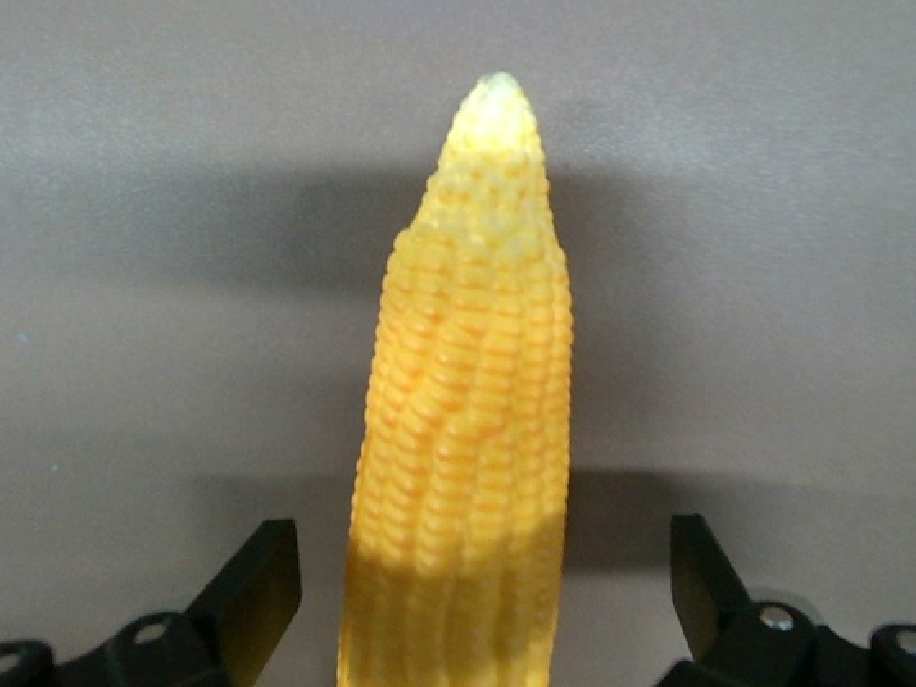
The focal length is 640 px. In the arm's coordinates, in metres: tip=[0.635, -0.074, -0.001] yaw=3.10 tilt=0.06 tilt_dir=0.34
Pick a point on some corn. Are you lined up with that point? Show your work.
Corn: at (456, 522)
Where the gripper would land: (486, 527)
Gap right in the picture: about -0.001 m
Gap up in the picture: about 0.022 m
Picture right, in the arm's axes = (cos(yaw), sin(yaw)) = (cos(3.10), sin(3.10)) = (-0.999, 0.042)
Picture up, in the arm's axes = (-sin(yaw), cos(yaw)) = (-0.042, -0.999)
Move = gap right * picture right + gap up * picture up = -0.001 * (-0.999, 0.042) + 0.022 * (-0.042, -0.999) = (0.000, -0.022) m
Target = tip + move = (0.635, -0.074) + (0.000, -0.022) = (0.635, -0.096) m
Length of the move = sqrt(0.000^2 + (-0.022)^2) = 0.022 m
Lined up (within 0.02 m)? 0.022 >= 0.02, so no
